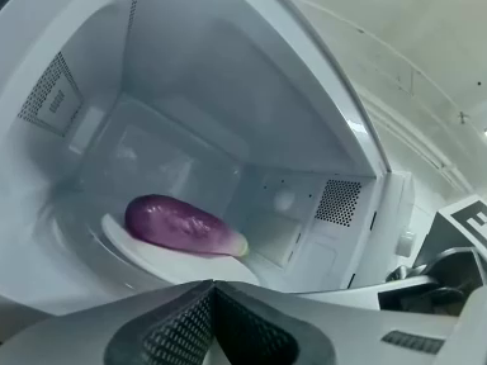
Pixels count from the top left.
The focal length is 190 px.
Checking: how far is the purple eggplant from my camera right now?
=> 15.2 centimetres from the camera.
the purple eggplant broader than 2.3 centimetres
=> Yes.
